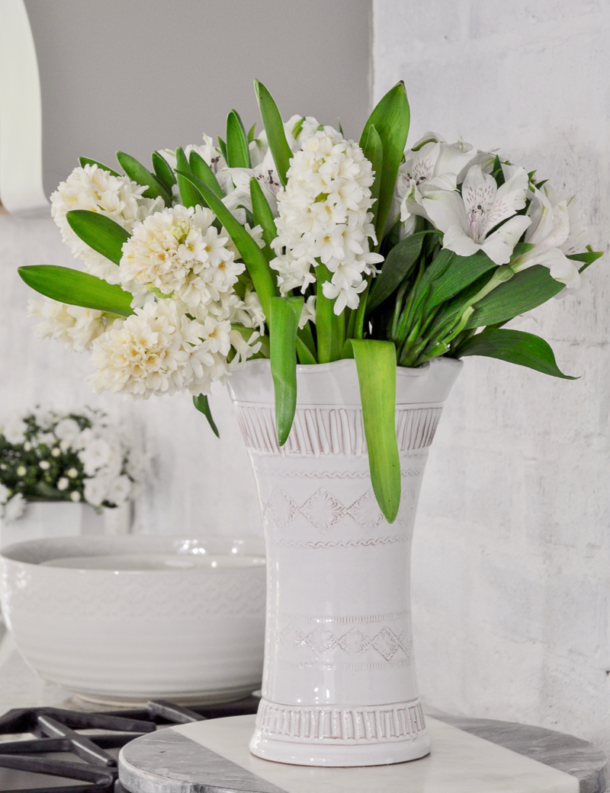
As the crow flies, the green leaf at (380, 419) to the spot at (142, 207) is 23.5 cm.
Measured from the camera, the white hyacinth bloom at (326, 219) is 104.7 cm away.
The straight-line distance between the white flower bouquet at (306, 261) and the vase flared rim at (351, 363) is 8.1 cm.
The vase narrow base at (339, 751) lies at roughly 113.5 cm from the camera.
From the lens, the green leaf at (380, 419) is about 108.1 cm away.
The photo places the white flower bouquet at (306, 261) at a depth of 108.6 cm.
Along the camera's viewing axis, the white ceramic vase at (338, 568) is 114.9 cm out.
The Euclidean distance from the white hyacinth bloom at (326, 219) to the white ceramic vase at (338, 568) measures 26.0 cm.
